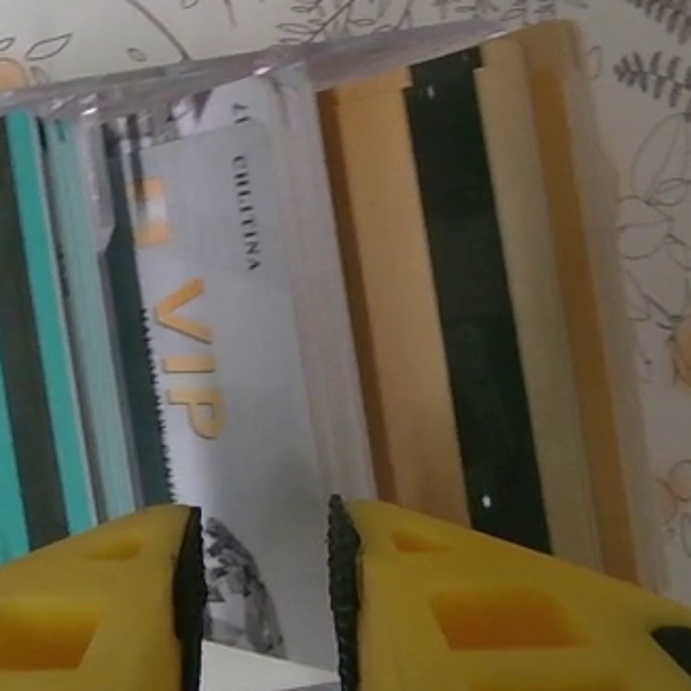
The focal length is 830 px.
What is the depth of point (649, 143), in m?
0.208
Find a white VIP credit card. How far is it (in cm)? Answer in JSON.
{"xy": [202, 189], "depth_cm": 13.4}
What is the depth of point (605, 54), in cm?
20.7
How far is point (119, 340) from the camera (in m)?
0.136
